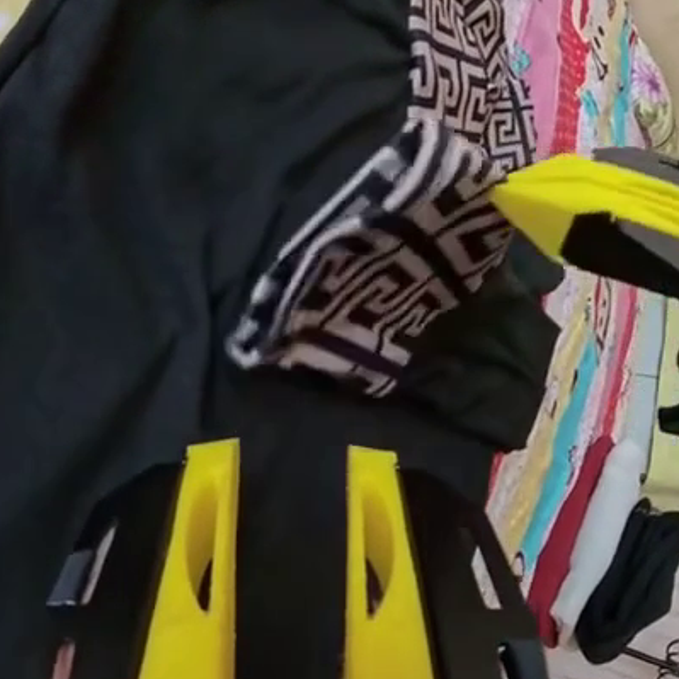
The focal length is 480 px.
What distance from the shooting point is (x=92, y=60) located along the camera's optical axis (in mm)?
137

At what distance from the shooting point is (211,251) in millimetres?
183

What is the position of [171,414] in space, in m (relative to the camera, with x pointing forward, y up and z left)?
(0.169, -0.026, 0.062)

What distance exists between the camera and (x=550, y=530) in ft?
2.37

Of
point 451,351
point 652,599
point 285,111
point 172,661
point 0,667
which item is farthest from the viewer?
point 652,599

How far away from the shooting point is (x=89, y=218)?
0.479ft

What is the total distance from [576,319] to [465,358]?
1.311ft

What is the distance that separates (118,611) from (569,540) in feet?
2.76

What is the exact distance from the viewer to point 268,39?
20.3 centimetres

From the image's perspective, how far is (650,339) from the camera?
1.92m

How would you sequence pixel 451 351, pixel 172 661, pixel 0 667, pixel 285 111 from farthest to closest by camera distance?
pixel 451 351, pixel 285 111, pixel 0 667, pixel 172 661

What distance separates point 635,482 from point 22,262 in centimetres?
95.6

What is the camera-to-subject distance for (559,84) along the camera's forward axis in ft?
1.86

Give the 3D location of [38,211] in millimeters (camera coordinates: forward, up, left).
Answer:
(132, 45, 91)

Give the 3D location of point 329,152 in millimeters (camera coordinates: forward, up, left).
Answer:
(233, 92, 4)

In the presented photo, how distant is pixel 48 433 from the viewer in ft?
0.44

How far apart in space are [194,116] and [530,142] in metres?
0.38

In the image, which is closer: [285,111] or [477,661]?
[477,661]

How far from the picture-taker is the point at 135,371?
0.16 metres

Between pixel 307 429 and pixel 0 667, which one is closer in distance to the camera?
pixel 0 667

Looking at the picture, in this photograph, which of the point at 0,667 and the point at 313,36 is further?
the point at 313,36

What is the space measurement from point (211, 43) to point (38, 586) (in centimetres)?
21.6

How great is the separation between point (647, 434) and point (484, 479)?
1785 mm
